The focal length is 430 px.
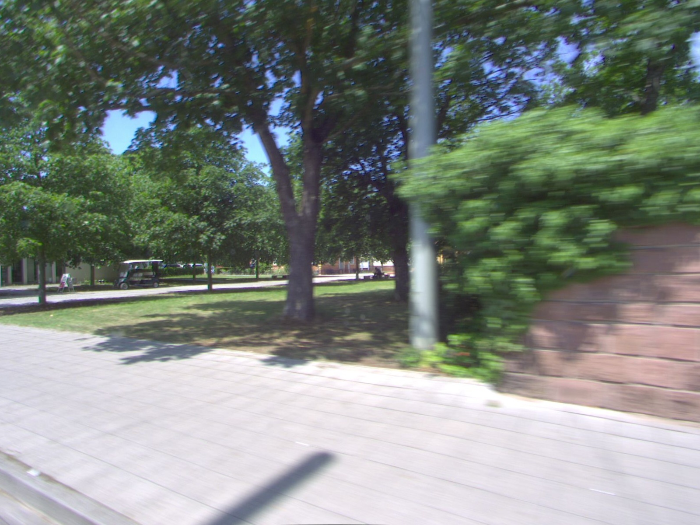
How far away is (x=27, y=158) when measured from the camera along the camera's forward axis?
564 inches

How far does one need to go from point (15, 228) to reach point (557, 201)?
1670cm

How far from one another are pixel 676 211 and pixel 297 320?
6.93 m

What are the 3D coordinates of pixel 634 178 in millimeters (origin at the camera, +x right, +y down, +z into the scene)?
(2211, -628, 3452)

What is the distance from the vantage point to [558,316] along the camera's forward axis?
3881 mm

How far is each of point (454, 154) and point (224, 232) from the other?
63.8 feet

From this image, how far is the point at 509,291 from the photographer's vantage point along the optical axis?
399 centimetres

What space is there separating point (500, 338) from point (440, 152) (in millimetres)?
1780

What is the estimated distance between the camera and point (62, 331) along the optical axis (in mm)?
9065

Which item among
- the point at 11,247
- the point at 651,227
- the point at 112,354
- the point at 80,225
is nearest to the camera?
the point at 651,227

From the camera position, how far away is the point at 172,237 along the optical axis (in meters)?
20.8

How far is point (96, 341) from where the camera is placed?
7757 millimetres

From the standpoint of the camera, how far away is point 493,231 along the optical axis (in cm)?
400

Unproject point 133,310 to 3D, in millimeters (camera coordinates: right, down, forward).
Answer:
(-6753, 1437, 13108)

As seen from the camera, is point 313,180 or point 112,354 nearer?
point 112,354

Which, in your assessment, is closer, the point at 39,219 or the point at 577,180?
the point at 577,180

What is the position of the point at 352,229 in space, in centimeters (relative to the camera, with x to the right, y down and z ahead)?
(9, -121, 1632)

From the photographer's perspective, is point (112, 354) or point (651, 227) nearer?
point (651, 227)

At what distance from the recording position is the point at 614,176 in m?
3.41

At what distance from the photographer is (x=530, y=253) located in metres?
3.82

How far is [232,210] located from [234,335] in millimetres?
14293

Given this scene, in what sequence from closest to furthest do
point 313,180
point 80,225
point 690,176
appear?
point 690,176 → point 313,180 → point 80,225

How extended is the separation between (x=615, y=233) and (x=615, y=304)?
1.94 ft
